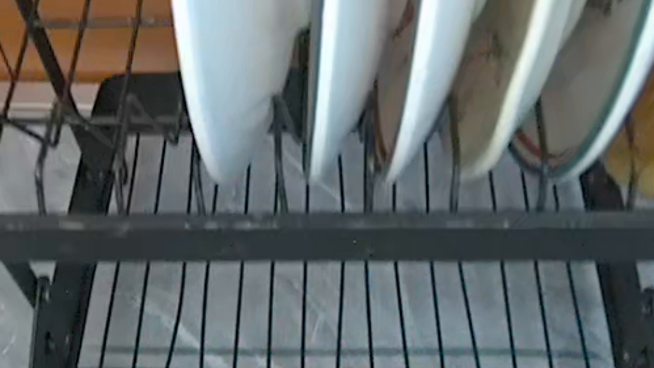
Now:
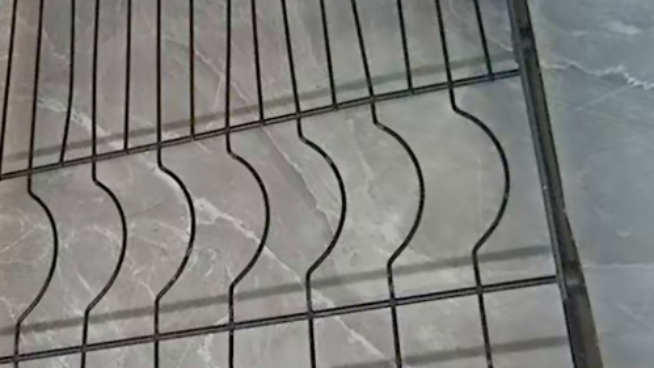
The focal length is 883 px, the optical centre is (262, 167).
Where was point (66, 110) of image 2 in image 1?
[172, 319]
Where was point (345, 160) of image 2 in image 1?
out of view
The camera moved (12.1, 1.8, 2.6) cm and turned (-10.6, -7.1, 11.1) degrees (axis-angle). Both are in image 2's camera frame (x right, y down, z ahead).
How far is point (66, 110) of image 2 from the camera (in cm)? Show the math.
Match in image 1: (172, 319)
Lens distortion: small, but non-square pixels can throw off triangulation
Estimated depth ~ 48.6 cm
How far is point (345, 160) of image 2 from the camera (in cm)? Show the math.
Match in image 1: out of view, so can't triangulate
Estimated depth ~ 42.5 cm
